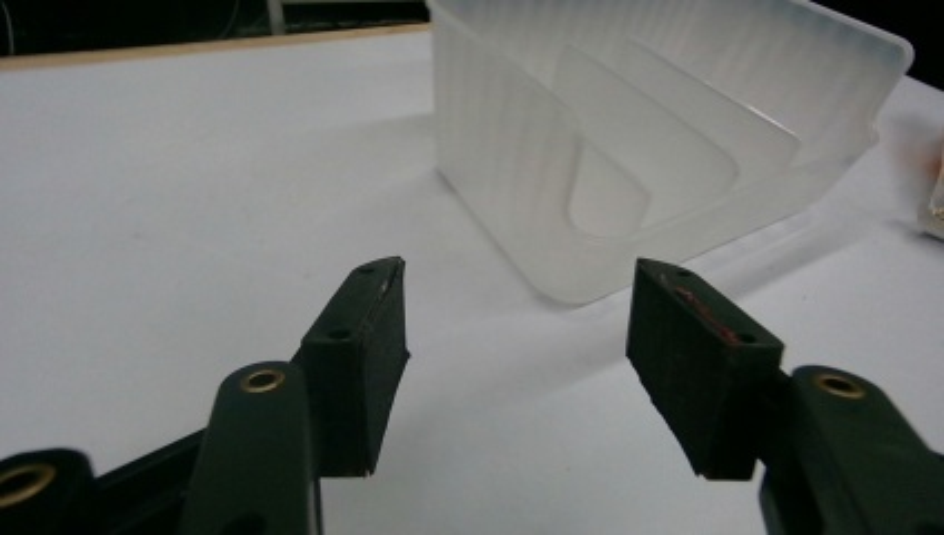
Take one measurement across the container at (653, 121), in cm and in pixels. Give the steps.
True size ~ 22.6 cm
Opposite edges: (437, 151), (862, 151)
Size in the image = 862 - 437 = 425 px
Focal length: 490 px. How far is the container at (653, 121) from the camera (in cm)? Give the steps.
Depth = focal length * true size / size in the image = 490 * 22.6 / 425 = 26.1 cm
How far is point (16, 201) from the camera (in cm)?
22.3
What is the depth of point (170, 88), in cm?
30.4
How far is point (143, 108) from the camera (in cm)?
28.6
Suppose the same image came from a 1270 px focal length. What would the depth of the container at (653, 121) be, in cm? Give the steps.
Depth = focal length * true size / size in the image = 1270 * 22.6 / 425 = 67.5 cm
